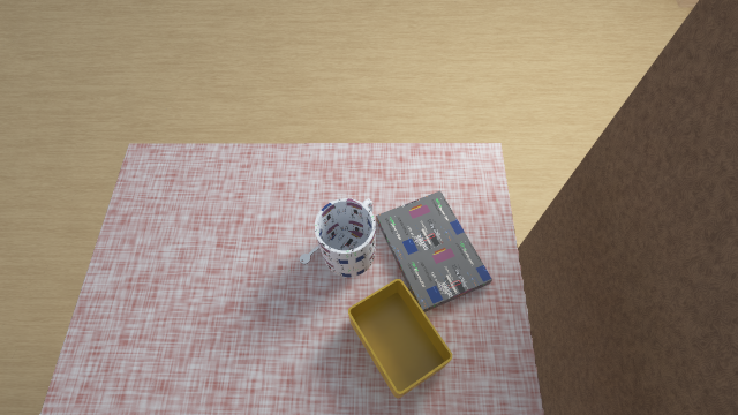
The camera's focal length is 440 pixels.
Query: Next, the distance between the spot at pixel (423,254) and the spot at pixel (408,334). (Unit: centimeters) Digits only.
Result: 14.3
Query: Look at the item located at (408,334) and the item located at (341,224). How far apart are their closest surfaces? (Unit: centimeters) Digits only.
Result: 5.8
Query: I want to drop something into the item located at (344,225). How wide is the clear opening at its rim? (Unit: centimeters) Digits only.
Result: 8.9
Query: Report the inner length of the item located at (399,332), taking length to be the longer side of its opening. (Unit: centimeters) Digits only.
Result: 14.3
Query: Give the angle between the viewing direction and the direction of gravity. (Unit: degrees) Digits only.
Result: 28
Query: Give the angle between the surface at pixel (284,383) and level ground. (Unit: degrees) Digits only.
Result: 0
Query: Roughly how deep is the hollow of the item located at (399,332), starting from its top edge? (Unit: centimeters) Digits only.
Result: 6.7
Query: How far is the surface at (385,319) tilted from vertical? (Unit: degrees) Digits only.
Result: 90
